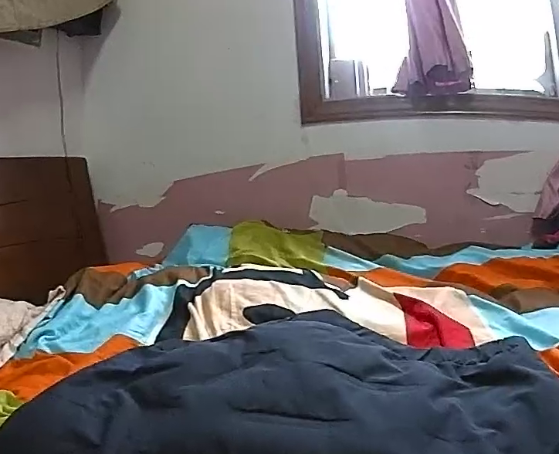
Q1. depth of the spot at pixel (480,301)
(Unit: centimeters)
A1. 80.8 cm

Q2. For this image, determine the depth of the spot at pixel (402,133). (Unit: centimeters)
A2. 148.7 cm

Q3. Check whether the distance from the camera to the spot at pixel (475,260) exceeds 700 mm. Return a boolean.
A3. True

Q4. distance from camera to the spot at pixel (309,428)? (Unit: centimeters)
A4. 29.6 cm

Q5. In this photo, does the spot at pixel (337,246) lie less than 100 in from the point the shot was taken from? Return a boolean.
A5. True

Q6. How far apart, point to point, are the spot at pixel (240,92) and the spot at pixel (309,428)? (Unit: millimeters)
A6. 1492 mm

